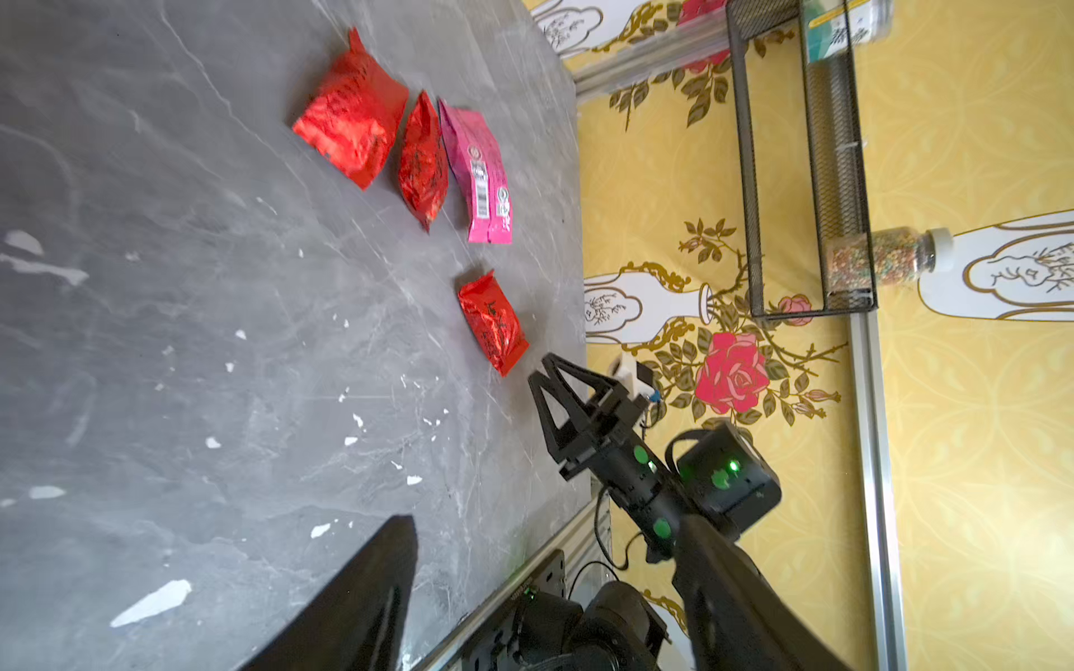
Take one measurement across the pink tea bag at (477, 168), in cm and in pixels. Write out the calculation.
Actual size ≈ 13.5 cm
Opposite edges: (462, 109), (496, 243)
Size in pixels = √((496 - 462)² + (243 - 109)²) = 138 px
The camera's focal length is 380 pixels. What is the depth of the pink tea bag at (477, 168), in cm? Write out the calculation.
Distance = focal length × actual size / size in pixels = 380 × 13.5 / 138 = 37.2 cm
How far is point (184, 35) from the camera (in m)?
0.200
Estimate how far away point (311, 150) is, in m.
0.258
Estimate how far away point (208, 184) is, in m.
0.206
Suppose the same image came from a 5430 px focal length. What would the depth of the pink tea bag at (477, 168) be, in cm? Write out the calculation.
Distance = focal length × actual size / size in pixels = 5430 × 13.5 / 138 = 531.2 cm
